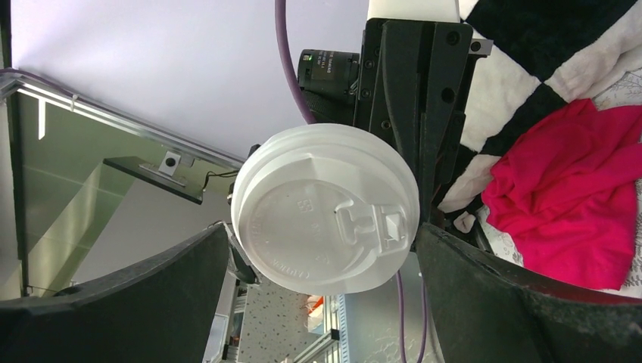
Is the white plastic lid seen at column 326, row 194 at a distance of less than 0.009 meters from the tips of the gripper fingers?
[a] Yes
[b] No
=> [b]
